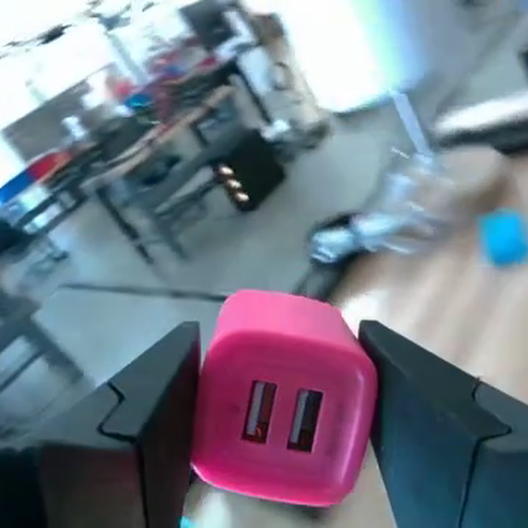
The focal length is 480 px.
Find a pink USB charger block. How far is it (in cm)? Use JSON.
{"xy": [286, 390], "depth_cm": 8.8}
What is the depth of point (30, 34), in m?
3.590
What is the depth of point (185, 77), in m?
3.658
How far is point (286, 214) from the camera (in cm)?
312.8
